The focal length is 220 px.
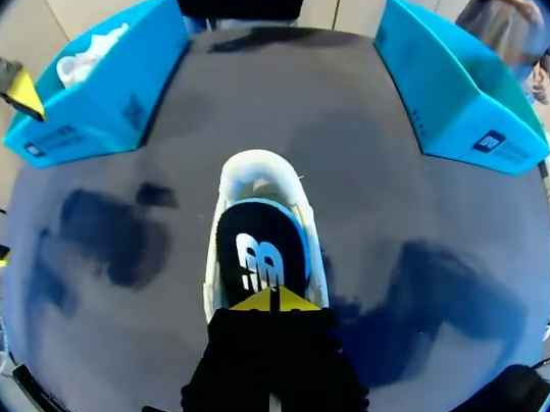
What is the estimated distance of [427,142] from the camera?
239 mm

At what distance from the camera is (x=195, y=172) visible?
0.242 metres

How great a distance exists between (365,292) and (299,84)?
0.295 meters

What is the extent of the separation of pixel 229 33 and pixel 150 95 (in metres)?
0.240

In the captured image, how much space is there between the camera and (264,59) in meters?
0.307

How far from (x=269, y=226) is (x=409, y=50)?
0.353 m

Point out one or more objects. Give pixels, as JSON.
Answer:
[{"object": "blue shoebox", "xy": [99, 91]}]

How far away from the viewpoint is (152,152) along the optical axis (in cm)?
25.2

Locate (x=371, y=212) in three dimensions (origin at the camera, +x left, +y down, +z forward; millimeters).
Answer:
(-111, 7, 228)

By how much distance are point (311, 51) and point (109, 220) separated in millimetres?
428

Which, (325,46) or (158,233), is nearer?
(158,233)

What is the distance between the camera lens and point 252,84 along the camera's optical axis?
287 mm

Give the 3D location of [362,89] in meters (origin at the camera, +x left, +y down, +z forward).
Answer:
(-0.140, -0.188, 0.287)

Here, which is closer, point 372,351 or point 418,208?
point 372,351

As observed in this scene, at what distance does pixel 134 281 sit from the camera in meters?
0.202

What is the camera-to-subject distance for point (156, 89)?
0.271 meters

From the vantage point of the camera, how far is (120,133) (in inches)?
8.52

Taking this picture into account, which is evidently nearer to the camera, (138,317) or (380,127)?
(138,317)
